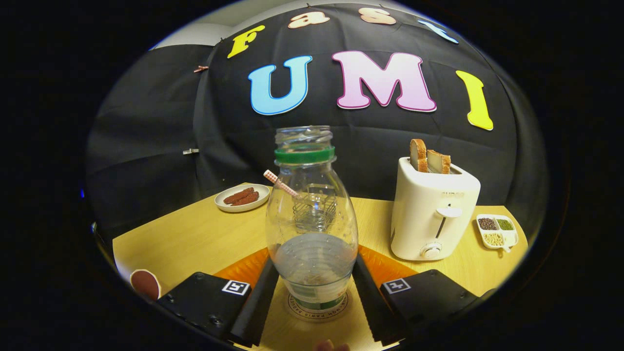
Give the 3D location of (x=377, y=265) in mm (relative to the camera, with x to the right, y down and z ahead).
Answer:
(44, 69, 94)

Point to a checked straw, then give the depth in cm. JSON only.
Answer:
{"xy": [280, 184], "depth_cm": 8.6}

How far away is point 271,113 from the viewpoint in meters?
0.605

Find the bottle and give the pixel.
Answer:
[312,229]

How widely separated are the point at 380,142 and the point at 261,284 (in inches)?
20.00

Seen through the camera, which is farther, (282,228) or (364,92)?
(364,92)

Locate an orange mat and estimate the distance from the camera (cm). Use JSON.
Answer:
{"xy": [385, 265], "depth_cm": 9.2}

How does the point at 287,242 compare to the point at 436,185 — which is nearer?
the point at 287,242

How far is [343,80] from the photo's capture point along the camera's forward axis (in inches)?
17.30

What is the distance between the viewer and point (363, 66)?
15.39 inches

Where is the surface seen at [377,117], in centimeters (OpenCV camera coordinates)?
(19.5, -23.6, 44.5)

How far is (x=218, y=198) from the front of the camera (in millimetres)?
495

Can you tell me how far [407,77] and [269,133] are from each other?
60.0 centimetres

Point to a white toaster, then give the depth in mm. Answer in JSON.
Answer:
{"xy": [431, 212], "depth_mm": 157}

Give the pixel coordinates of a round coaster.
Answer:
(318, 315)

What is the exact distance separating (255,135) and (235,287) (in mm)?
736

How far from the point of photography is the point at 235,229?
350mm

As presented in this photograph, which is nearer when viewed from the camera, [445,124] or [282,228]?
[282,228]

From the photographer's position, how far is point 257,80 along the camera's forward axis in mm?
576

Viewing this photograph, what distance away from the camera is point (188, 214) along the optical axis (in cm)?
41.0

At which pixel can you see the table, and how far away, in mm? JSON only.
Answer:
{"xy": [195, 239], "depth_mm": 287}

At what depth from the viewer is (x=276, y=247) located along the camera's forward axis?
0.090m

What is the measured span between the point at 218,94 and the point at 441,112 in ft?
3.706
